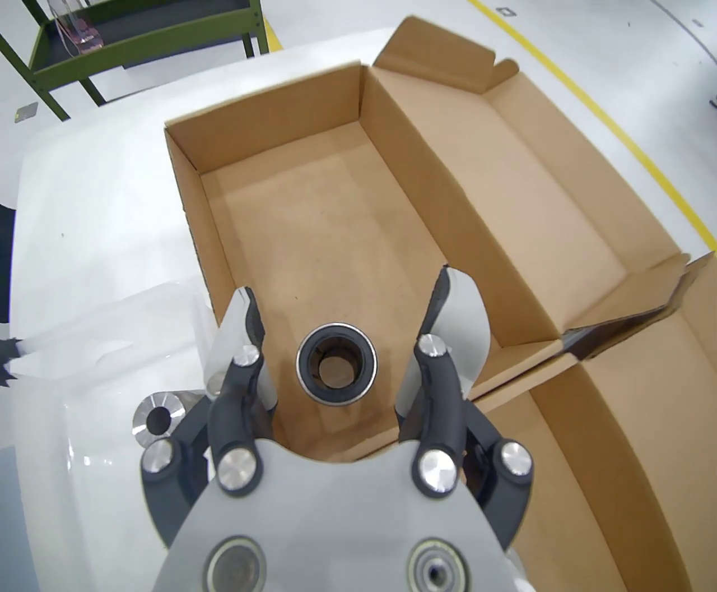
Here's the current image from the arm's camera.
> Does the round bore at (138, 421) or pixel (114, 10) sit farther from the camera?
pixel (114, 10)
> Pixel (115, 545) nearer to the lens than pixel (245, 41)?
Yes
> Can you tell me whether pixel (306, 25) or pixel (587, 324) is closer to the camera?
pixel (587, 324)
